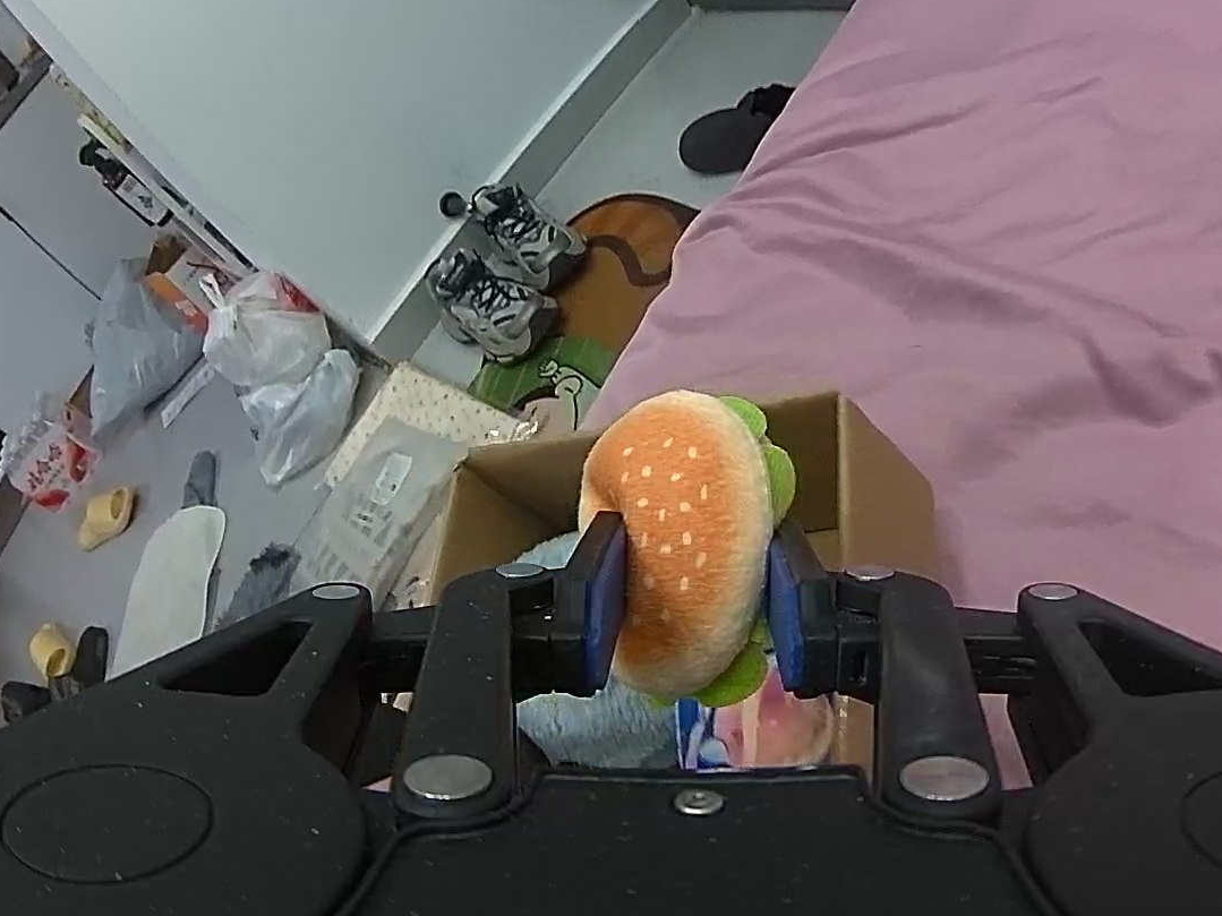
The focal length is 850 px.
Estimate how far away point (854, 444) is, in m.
0.23
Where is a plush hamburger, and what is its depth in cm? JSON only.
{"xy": [690, 471], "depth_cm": 13.5}
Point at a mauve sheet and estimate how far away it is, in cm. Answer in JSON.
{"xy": [1213, 323], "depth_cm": 28.1}
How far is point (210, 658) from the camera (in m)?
0.07
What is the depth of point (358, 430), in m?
1.23
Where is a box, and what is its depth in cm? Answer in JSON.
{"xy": [860, 496], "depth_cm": 22.5}
